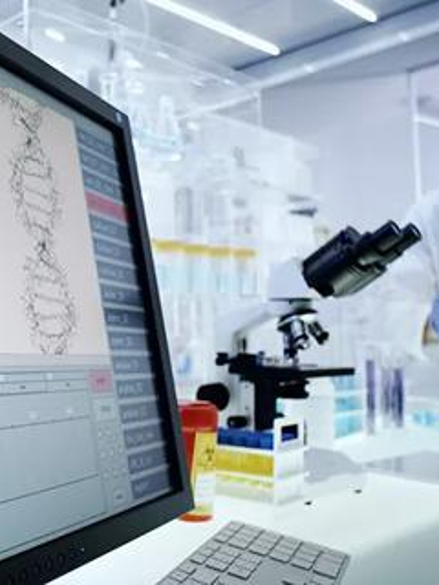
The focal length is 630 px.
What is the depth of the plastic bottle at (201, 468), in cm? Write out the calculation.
Edges: (198, 400), (201, 521)
True span ≈ 14.6 cm
Apparent span = √((201 − 198)² + (521 − 400)²) = 121 px
Depth = focal length × true span / apparent span = 630 × 14.6 / 121 = 76.0 cm
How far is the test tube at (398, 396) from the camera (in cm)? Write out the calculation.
Edges: (398, 366), (398, 427)
True span ≈ 14.2 cm
Apparent span = 427 − 366 = 61 px
Depth = focal length × true span / apparent span = 630 × 14.2 / 61 = 146.7 cm
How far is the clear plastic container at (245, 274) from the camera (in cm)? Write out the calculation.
Edges: (246, 247), (246, 296)
True span ≈ 15.8 cm
Apparent span = 296 − 247 = 49 px
Depth = focal length × true span / apparent span = 630 × 15.8 / 49 = 203.1 cm
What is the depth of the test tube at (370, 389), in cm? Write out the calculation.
Edges: (370, 352), (371, 434)
True span ≈ 18.5 cm
Apparent span = √((371 − 370)² + (434 − 352)²) = 82 px
Depth = focal length × true span / apparent span = 630 × 18.5 / 82 = 142.1 cm
